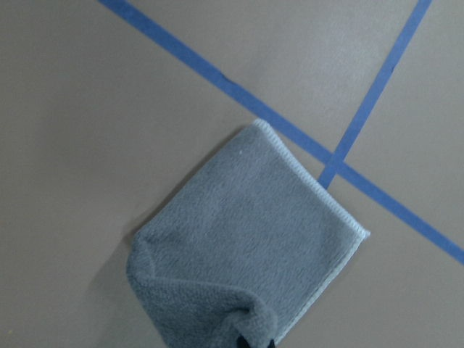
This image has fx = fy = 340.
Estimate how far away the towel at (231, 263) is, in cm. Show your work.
Actual size ≈ 13.8 cm
Endpoints: (161, 334), (315, 180)
Size in pixels = √((315 − 161)² + (334 − 180)²) = 218 px
Depth = focal length × actual size ÷ size in pixels = 340 × 13.8 ÷ 218 = 21.5 cm
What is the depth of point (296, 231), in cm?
23.4
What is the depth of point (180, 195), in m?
0.215
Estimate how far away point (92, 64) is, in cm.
20.1
